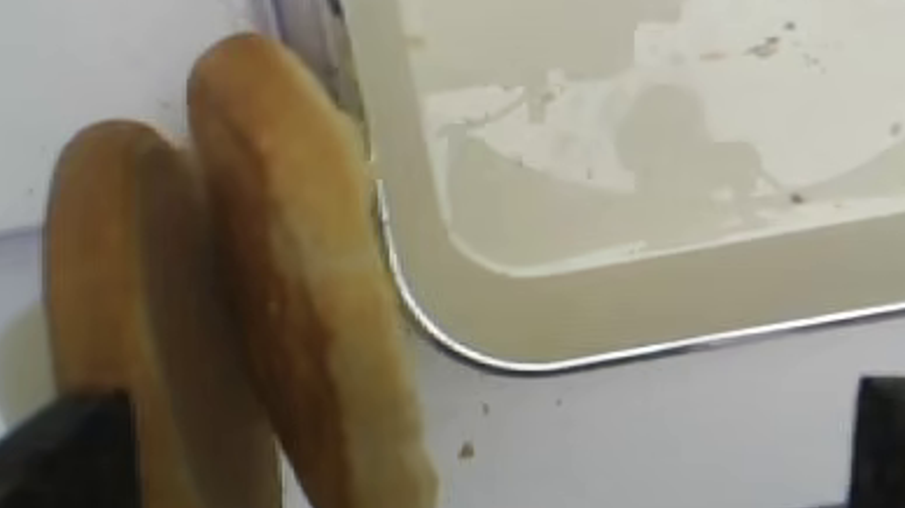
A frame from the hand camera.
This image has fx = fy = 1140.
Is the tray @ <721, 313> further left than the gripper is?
No.
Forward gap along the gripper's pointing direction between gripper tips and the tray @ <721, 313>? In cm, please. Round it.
~10 cm.
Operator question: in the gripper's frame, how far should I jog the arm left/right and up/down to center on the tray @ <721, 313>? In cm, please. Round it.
Right: 5 cm, then down: 3 cm.
